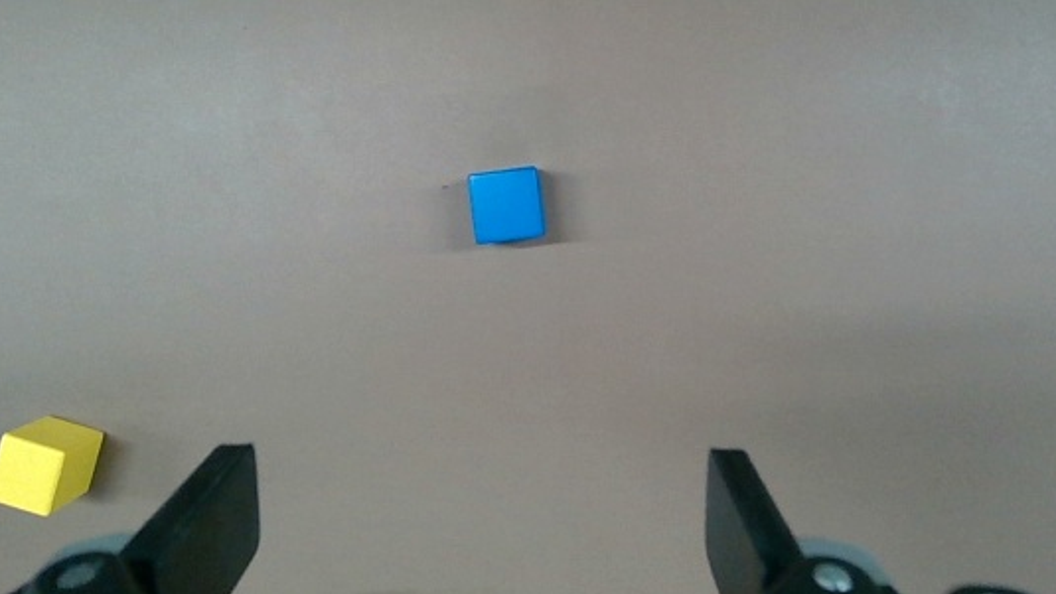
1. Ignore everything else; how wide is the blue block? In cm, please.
4.8 cm or so.
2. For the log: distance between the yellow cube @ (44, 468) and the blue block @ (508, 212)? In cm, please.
approx 38.6 cm
